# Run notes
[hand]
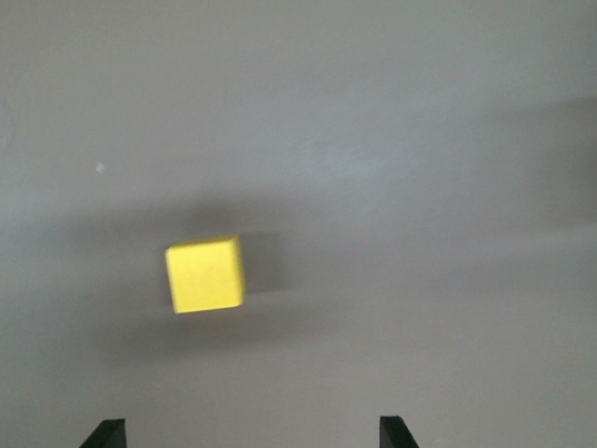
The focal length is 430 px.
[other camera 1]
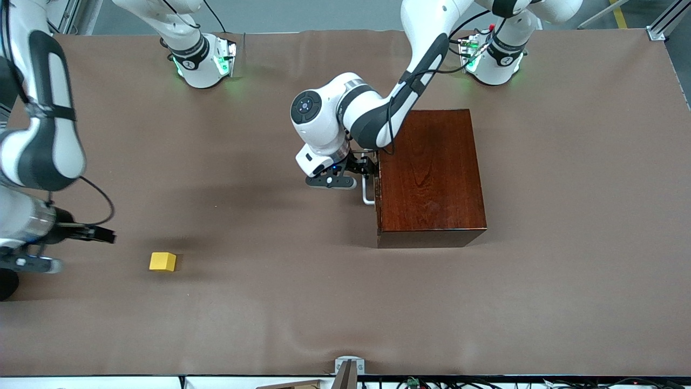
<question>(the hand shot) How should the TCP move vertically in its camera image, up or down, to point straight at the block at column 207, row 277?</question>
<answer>Up.</answer>
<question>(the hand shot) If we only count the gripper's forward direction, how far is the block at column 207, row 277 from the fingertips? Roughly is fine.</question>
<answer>Approx. 6 inches.</answer>
